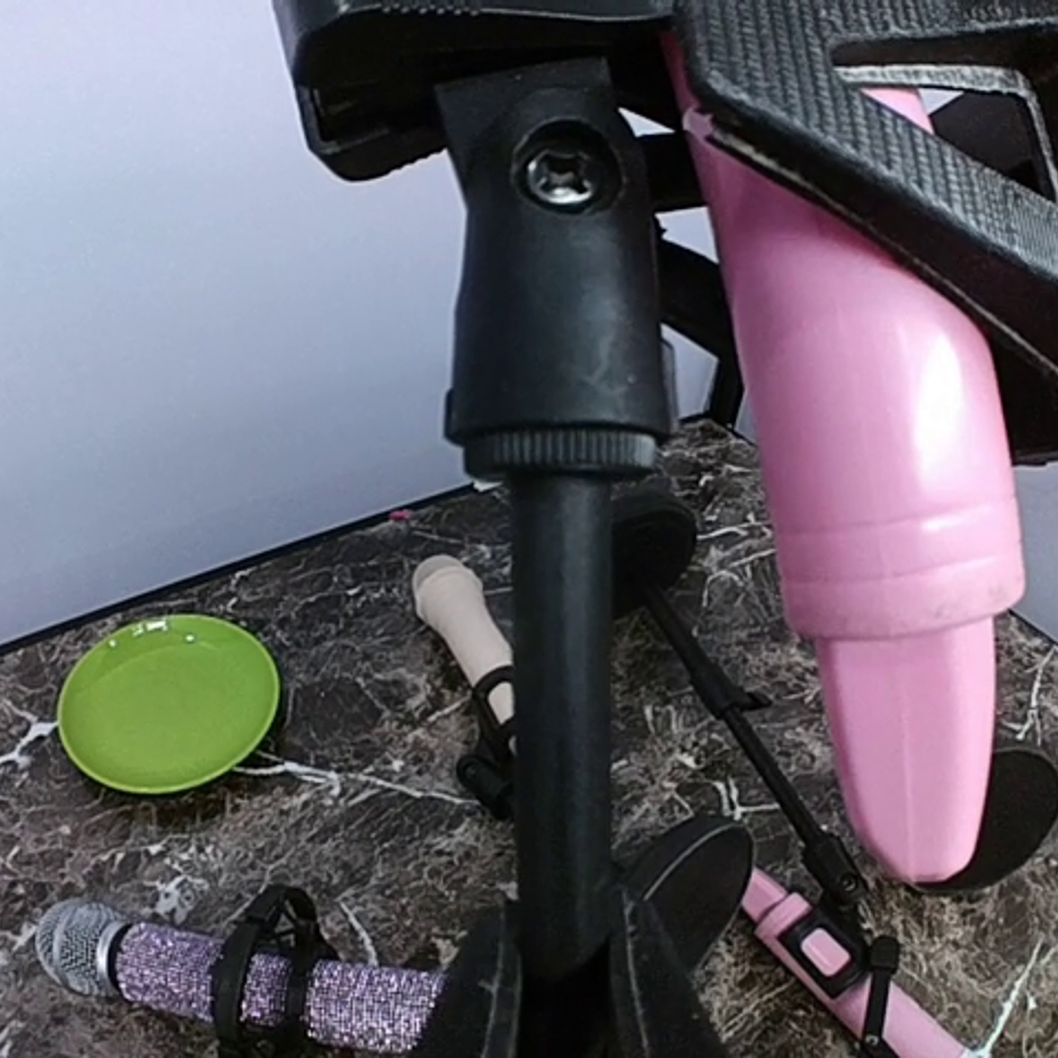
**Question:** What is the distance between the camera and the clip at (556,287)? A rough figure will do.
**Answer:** It's 0.07 m away.

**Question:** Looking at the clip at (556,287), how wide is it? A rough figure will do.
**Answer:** It measures about 0.02 m.

